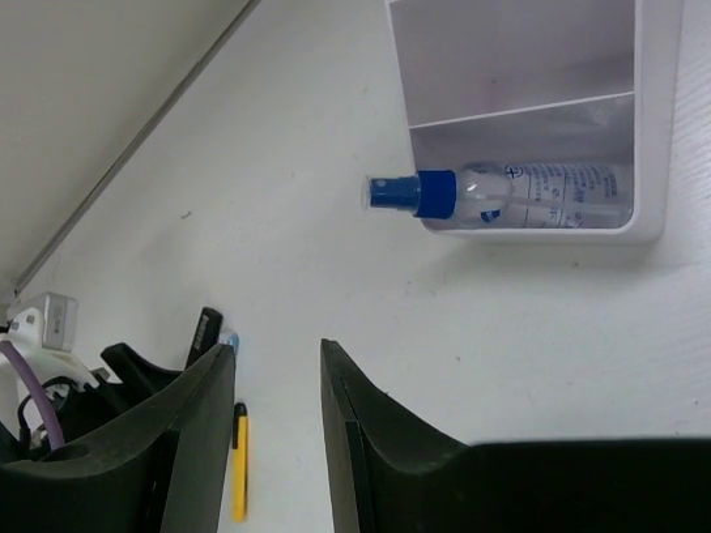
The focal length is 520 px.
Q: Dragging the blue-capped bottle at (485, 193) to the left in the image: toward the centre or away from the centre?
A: Toward the centre.
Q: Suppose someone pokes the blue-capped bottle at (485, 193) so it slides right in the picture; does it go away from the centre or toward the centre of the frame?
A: Away from the centre.
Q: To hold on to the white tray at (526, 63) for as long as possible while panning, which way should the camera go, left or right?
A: Right.
